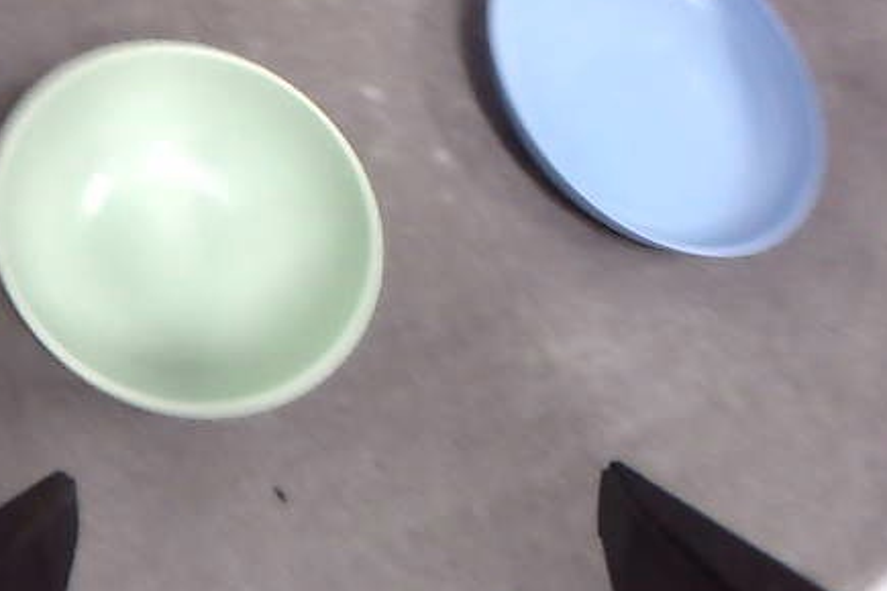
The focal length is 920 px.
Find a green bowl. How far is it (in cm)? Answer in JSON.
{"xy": [184, 219], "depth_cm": 36.9}
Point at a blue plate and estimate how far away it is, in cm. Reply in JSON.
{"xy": [659, 88], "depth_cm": 49.8}
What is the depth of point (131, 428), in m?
0.34
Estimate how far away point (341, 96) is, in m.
0.43
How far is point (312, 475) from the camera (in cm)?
36.2
